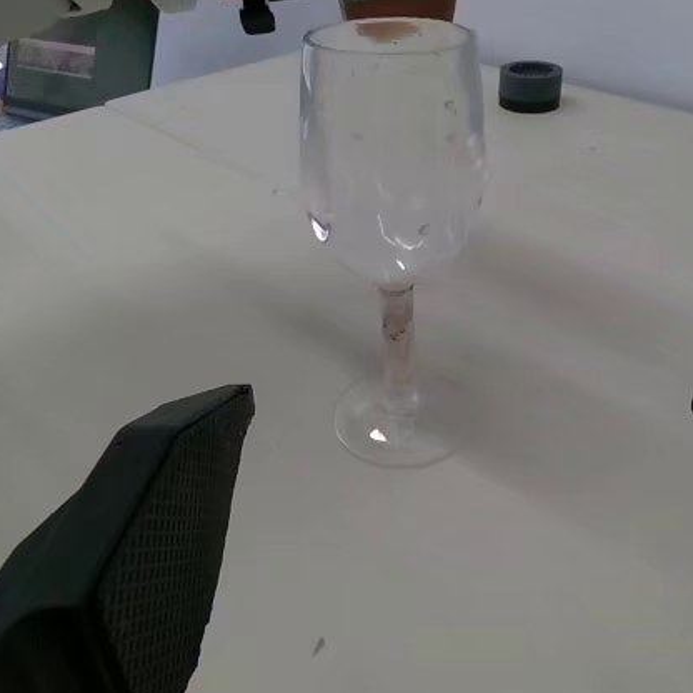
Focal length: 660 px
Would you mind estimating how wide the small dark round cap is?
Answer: About 5.9 centimeters
